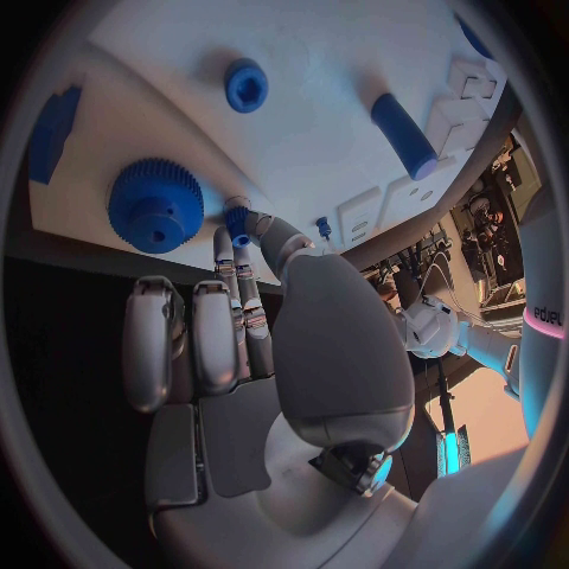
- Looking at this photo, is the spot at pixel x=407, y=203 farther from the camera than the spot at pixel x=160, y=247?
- yes
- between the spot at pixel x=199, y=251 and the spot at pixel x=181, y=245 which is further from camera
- the spot at pixel x=199, y=251
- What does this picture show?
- A robot hand pinches a small blue gear beside a white board with several blue parts on it.
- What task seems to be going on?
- Handling a small blue gear at a white board
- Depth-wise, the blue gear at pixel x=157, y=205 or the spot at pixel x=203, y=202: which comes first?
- the blue gear at pixel x=157, y=205
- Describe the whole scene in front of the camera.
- A grey and silver robot hand is holding a small blue gear at the edge of a white board that carries other blue parts, including a large gear, a ring-shaped piece and a cylinder. A white robot arm with a glowing pink ring is on the right, and a cluttered room is visible behind it. The view is circular with dark edges, as if through a fisheye lens.
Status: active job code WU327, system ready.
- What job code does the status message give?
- WU327
